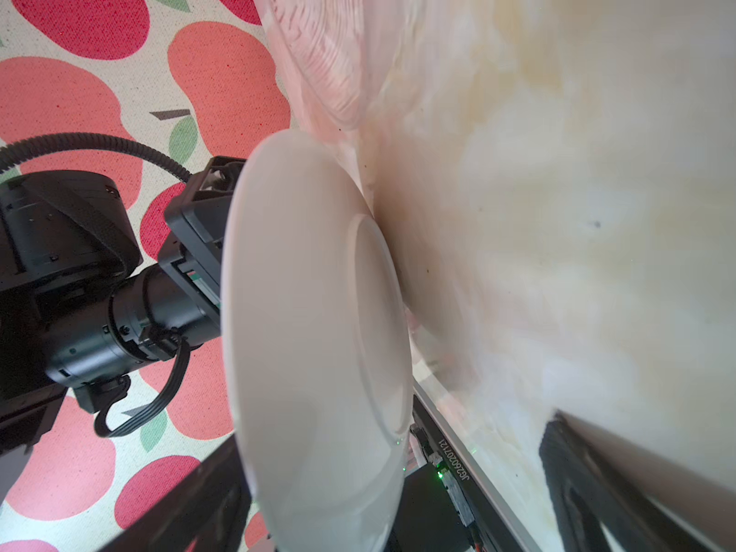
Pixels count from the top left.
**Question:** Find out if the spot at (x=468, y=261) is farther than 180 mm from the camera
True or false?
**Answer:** False

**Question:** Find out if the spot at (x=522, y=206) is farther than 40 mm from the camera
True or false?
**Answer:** True

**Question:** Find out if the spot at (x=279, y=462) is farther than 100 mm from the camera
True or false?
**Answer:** False

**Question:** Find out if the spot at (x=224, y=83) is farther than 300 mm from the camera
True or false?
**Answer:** True

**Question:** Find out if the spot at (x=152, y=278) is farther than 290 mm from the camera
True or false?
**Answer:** False

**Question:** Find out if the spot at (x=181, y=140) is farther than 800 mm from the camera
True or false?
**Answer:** False

